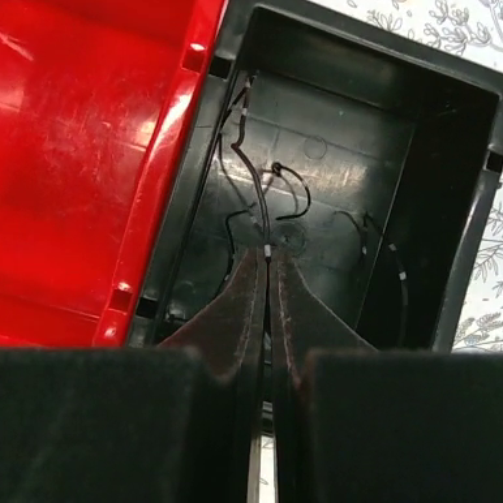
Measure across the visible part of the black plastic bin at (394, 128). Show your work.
Physical size ~ 11.7 cm
Edges: (183, 160), (476, 249)
Apparent size = sqrt((476 - 183)**2 + (249 - 160)**2) = 306 px
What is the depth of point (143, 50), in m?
0.254
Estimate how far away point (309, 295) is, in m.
0.107
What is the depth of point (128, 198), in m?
0.254
